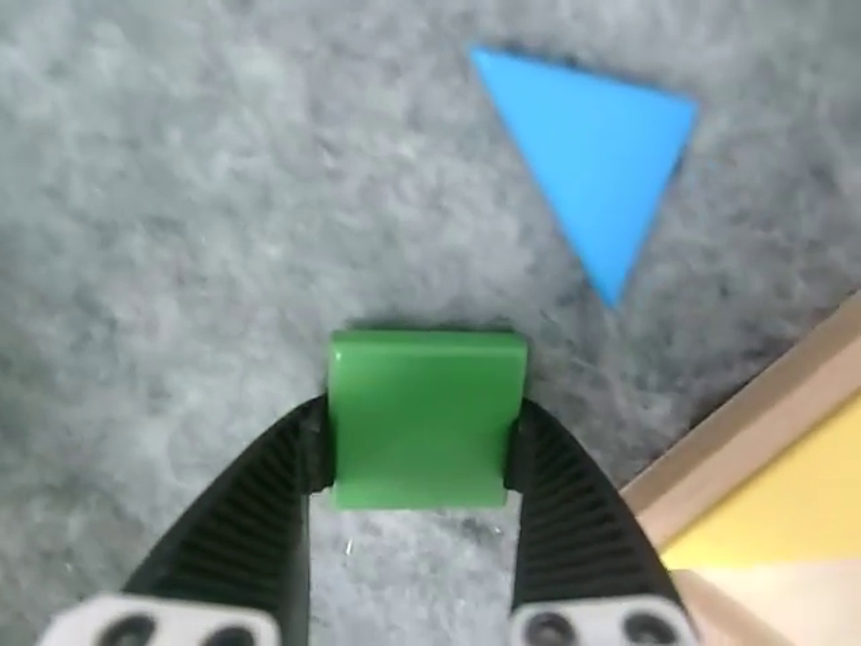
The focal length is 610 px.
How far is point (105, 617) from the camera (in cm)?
7.0
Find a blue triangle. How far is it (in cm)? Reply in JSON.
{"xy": [602, 140], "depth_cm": 9.2}
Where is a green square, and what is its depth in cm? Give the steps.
Pixel: (423, 403)
Edges: (331, 419), (514, 419)
Size in the image = 514 - 331 = 183 px
True size ≈ 3.3 cm
Distance from the camera = focal length · true size / size in the image = 610 · 3.3 / 183 = 11.0 cm
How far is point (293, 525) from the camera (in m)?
0.092
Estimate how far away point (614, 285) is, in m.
0.103
